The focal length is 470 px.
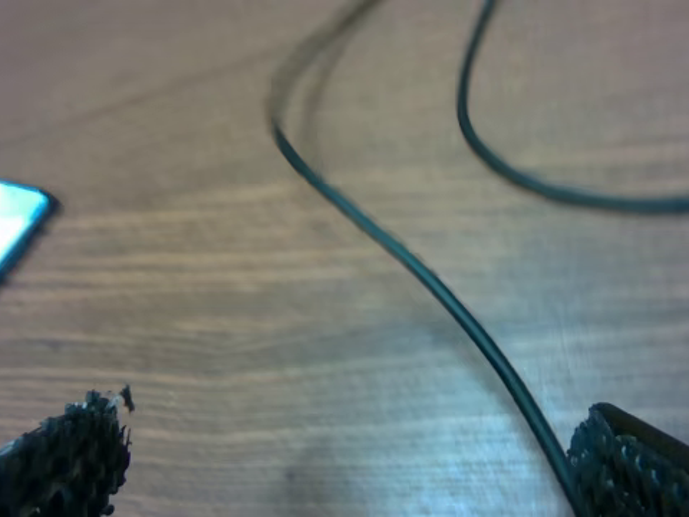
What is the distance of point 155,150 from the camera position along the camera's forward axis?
267 mm

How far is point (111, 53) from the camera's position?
1.145ft

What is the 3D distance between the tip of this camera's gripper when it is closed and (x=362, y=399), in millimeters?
63

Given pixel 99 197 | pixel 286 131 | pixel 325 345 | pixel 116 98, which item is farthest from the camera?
pixel 116 98

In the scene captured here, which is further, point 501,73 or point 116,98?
point 116,98

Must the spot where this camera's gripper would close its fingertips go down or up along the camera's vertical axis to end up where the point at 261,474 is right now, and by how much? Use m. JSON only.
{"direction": "down", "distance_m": 0.037}

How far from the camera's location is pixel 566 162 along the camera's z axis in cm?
17.9

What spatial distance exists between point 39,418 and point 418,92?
221mm

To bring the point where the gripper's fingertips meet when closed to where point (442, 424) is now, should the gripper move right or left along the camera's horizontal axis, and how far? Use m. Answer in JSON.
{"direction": "right", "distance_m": 0.028}

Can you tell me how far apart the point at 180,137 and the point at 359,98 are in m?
0.106

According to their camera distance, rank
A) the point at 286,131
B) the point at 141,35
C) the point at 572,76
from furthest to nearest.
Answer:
1. the point at 141,35
2. the point at 286,131
3. the point at 572,76

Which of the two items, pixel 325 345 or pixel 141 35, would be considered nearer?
pixel 325 345

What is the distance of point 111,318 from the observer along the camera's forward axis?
0.212 m

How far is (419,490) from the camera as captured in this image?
0.138 metres

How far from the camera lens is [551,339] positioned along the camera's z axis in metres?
0.147

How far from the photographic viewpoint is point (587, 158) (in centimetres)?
17.6

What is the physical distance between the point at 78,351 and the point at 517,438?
0.603ft

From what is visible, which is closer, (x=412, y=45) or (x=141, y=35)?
(x=412, y=45)

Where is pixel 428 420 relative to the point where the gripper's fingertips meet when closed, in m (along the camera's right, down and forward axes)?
(0.024, 0.017, 0.052)

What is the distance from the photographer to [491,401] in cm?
14.4

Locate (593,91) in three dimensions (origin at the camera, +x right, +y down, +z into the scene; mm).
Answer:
(105, -71, 192)

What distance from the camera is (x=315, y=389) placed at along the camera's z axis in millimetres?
164

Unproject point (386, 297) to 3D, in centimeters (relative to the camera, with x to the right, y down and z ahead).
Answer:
(1.6, 1.5, 17.3)

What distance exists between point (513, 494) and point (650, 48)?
189 mm

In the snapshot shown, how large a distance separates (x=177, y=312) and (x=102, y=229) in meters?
0.080

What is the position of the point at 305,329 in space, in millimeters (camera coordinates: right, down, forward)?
(-15, 27, 177)

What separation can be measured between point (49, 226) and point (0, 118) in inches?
6.03
